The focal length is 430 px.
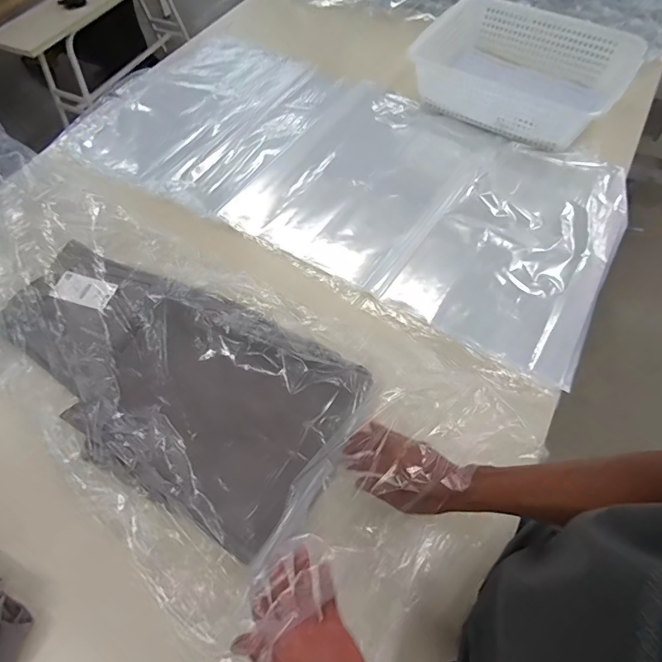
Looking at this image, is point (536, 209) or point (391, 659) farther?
point (536, 209)

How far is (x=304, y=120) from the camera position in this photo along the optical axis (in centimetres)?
99.3

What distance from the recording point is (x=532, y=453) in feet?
1.668

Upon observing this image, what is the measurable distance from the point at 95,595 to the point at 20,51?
6.950 ft

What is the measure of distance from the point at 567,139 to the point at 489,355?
53.6cm

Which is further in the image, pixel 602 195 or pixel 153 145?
pixel 153 145

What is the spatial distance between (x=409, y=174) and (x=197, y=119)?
21.02 inches

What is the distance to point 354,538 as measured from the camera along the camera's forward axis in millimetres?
551

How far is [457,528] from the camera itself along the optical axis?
0.562 meters

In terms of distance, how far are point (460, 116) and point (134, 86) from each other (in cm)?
80.5

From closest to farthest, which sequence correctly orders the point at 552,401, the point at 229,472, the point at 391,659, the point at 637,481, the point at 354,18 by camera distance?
1. the point at 637,481
2. the point at 391,659
3. the point at 229,472
4. the point at 552,401
5. the point at 354,18

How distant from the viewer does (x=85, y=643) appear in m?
0.745

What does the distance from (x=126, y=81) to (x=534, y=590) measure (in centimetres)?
132.8

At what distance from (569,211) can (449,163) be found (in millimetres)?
264

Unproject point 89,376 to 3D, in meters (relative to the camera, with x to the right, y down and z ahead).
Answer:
(-0.360, 0.068, 0.634)

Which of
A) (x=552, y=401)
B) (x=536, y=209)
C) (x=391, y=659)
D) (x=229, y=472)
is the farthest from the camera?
(x=536, y=209)

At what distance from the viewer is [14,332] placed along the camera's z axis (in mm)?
665

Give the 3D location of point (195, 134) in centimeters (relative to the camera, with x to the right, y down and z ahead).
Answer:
(-32.3, -46.6, 100.9)

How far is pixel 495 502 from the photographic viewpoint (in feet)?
1.468

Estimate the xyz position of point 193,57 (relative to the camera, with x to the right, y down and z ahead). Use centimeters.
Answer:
(-36.6, -72.8, 113.0)

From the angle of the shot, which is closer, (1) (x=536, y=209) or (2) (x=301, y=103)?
(1) (x=536, y=209)

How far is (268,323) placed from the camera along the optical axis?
0.707 meters

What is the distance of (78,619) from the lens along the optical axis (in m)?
0.728
